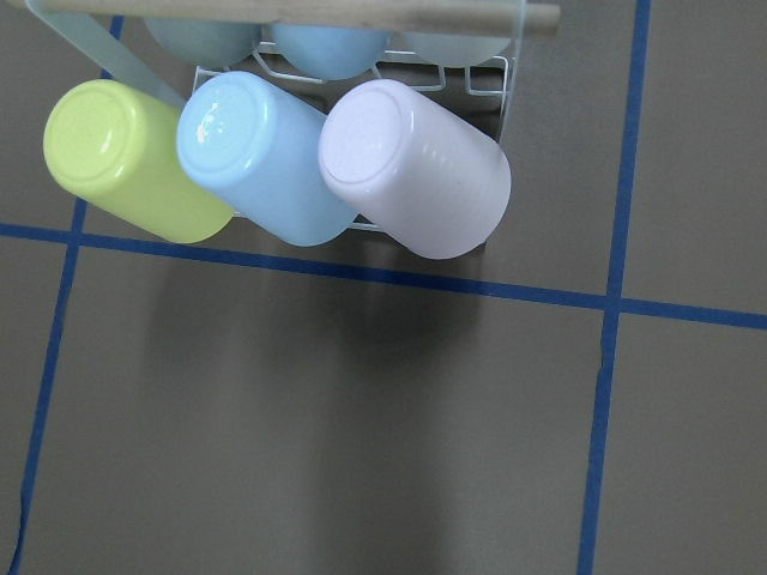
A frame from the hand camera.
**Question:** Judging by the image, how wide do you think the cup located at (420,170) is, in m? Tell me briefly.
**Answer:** The span of the cup located at (420,170) from edge to edge is 0.062m.

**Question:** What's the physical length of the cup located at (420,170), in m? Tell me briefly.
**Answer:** The overall length of the cup located at (420,170) works out to 0.101m.

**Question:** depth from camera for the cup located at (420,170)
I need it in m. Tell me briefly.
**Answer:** The cup located at (420,170) is at a depth of 0.242m.

